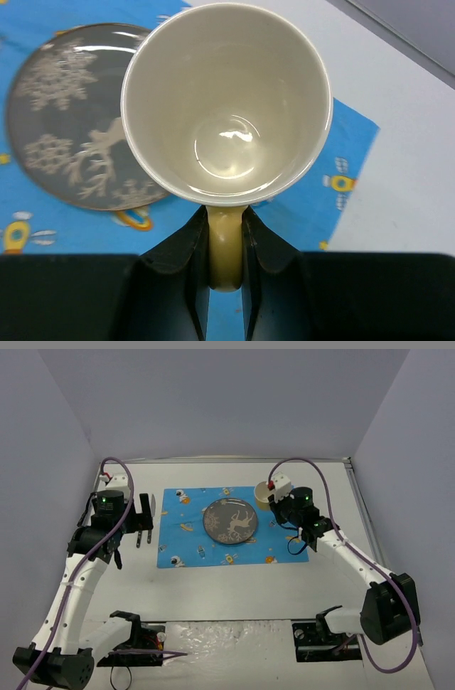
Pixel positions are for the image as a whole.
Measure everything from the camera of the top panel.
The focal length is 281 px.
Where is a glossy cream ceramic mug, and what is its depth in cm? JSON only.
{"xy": [228, 107], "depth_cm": 15.0}
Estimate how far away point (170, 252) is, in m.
0.081
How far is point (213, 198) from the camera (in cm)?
10.3
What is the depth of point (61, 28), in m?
0.324
